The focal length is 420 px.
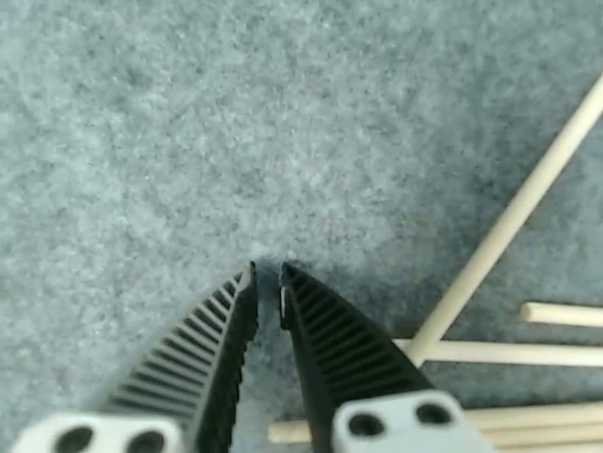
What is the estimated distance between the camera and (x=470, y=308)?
4.84 inches

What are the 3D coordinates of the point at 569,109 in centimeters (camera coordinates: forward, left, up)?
(11.7, -7.4, 3.2)

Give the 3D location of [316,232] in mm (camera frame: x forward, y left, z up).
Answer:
(119, -5, -2)

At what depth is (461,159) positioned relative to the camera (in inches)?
4.62

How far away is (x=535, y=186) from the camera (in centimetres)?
11.7

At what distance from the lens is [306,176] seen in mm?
117

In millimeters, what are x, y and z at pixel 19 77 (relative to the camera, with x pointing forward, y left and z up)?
(111, 73, 39)

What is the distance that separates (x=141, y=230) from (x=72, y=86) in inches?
1.63

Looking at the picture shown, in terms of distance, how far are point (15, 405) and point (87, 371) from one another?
0.078 feet

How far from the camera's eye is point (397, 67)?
4.47 inches

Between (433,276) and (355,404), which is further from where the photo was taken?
(433,276)

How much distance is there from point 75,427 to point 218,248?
0.188 ft

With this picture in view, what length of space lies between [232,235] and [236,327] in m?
0.03

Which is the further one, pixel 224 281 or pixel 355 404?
pixel 224 281

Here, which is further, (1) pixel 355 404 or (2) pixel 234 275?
(2) pixel 234 275

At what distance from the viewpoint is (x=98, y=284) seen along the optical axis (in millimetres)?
118

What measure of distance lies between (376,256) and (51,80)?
9.8cm

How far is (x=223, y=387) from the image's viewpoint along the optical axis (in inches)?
3.48

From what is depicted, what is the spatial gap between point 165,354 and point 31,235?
0.187 feet

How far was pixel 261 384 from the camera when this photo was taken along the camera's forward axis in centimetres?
12.4

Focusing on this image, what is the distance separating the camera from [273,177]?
0.382 feet
